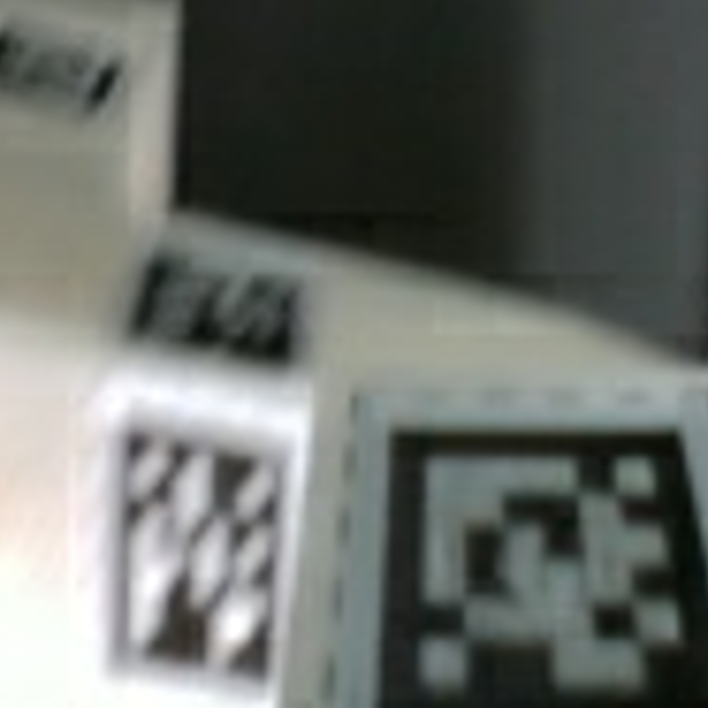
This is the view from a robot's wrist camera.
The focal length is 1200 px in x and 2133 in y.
> By what amount is the spot at (559, 232) deeper than the spot at (118, 95), in centimeters?
3.5 centimeters
> Find how much deeper the spot at (475, 49) is than the spot at (148, 293) in this image. Answer in centimeters.
6.1 centimeters
> For this image, determine the depth of the spot at (666, 110). Answer in centimeters.
23.3 centimeters
